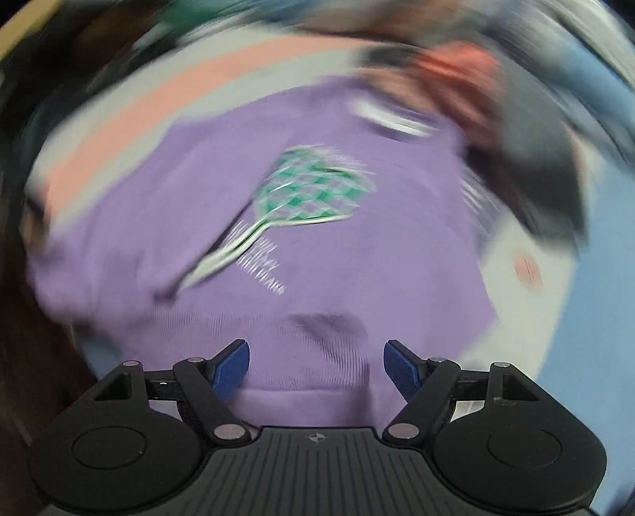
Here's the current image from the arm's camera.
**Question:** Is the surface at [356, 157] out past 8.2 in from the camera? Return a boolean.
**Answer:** True

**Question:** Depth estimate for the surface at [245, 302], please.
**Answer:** The range from the camera to the surface at [245, 302] is 10.0 in.

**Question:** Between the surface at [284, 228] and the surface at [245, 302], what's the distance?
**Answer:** The surface at [284, 228] and the surface at [245, 302] are 3.3 in apart.

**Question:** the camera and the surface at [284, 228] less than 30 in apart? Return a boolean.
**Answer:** True

